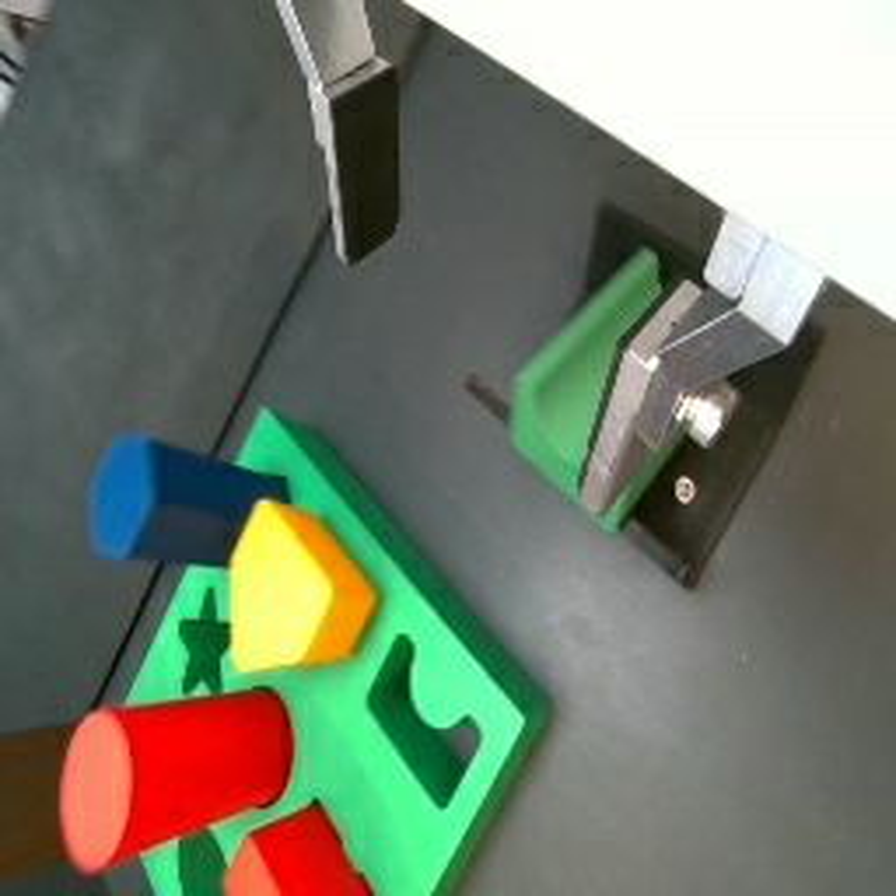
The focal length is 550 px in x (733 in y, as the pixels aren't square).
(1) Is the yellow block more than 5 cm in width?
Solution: yes
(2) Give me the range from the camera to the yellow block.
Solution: Approximately 27.0 cm.
